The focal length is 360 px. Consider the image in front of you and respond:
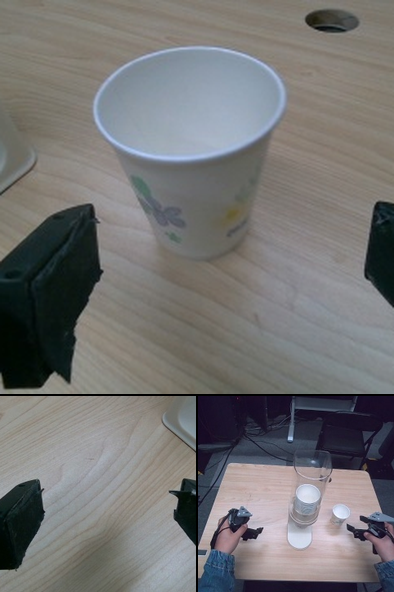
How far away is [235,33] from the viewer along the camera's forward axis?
0.33m

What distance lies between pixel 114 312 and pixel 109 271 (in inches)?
0.87

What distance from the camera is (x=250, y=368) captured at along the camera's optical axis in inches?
5.82

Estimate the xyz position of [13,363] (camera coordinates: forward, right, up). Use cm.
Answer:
(6.7, -3.4, -3.1)

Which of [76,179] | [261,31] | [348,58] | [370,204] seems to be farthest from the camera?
[261,31]

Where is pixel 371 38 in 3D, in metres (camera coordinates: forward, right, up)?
(0.307, 0.153, 0.138)

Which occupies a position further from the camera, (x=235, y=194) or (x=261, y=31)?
(x=261, y=31)

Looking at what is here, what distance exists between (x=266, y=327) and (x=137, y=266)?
7.0cm

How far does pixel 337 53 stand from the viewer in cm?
29.6

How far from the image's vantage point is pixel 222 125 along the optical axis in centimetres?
16.9

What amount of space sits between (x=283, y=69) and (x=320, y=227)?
0.500 feet

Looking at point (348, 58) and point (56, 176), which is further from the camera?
point (348, 58)

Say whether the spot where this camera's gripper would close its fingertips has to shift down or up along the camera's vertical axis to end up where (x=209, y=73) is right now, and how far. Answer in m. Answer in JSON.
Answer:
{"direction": "up", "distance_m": 0.061}

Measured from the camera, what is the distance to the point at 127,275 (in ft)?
0.59

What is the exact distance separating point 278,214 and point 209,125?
6.4 cm

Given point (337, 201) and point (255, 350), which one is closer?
point (255, 350)

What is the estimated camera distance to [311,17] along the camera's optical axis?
343 mm

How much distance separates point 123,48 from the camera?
327 mm

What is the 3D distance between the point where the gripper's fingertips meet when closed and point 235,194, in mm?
31

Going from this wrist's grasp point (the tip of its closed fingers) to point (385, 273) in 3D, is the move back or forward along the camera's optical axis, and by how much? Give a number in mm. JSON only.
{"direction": "back", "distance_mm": 27}

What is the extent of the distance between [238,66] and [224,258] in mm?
92

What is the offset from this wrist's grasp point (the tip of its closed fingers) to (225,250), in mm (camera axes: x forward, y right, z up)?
(65, 4, -20)

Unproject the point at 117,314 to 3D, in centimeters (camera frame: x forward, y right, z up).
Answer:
(16.7, -3.7, -5.5)

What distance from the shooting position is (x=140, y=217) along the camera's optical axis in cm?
20.2

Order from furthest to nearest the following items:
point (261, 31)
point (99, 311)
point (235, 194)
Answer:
point (261, 31) > point (99, 311) > point (235, 194)

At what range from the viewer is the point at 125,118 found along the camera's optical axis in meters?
0.15

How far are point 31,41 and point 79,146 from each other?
0.18 m
